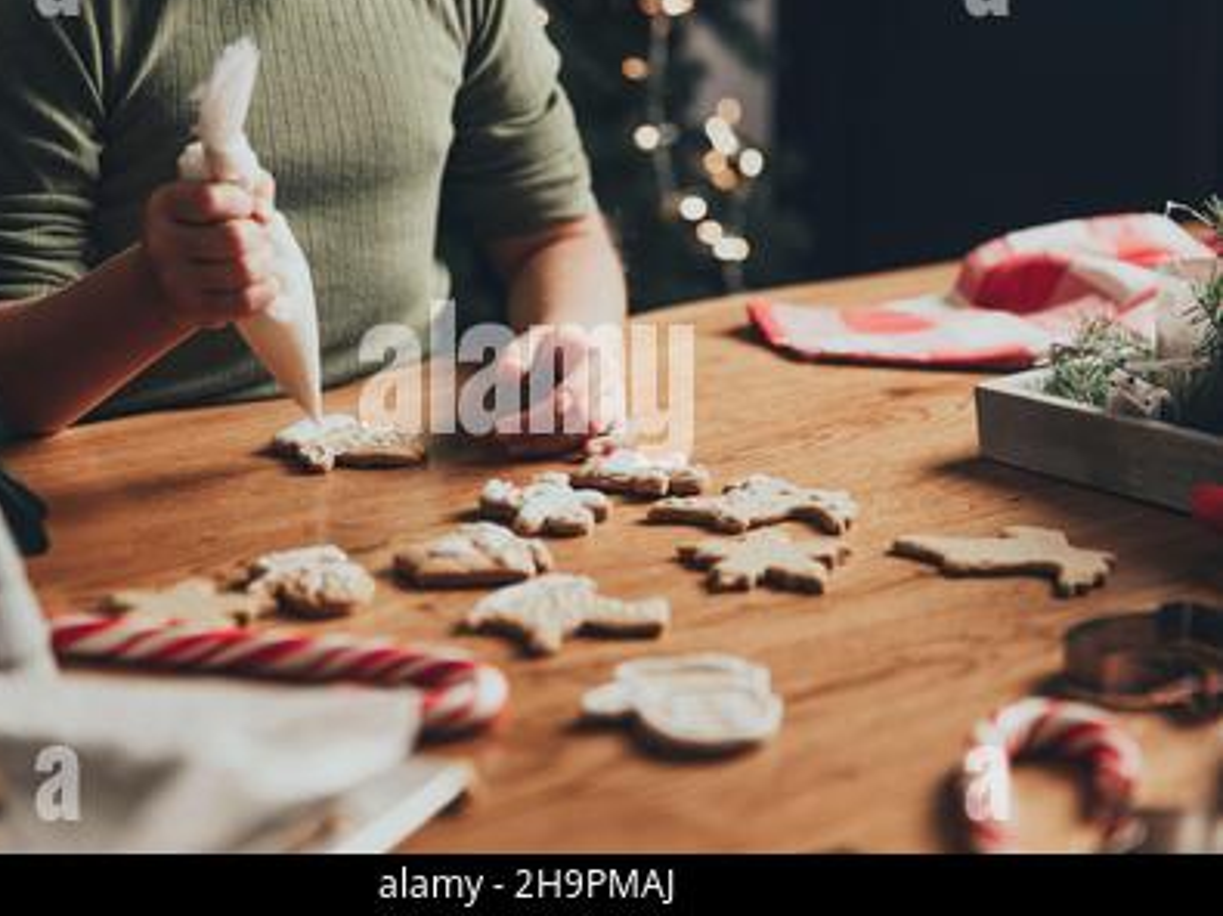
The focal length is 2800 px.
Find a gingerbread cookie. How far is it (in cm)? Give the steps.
Location: (1014, 558)
Opposite edges: (896, 546), (1109, 567)
Span in pixels = sqrt((1109 - 896)^2 + (567 - 546)^2) = 214 px
Physical span ≈ 7.5 cm
Distance from the camera = focal length * physical span / span in pixels = 2800 * 7.5 / 214 = 98.1 cm
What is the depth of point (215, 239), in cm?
102.0
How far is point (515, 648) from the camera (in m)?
0.91
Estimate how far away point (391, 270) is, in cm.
134.5
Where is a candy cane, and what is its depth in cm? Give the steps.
Location: (295, 660)
Opposite edges: (54, 626), (506, 694)
Span in pixels = sqrt((506 - 54)^2 + (694 - 626)^2) = 457 px
Physical span ≈ 14.3 cm
Distance from the camera = focal length * physical span / span in pixels = 2800 * 14.3 / 457 = 87.6 cm
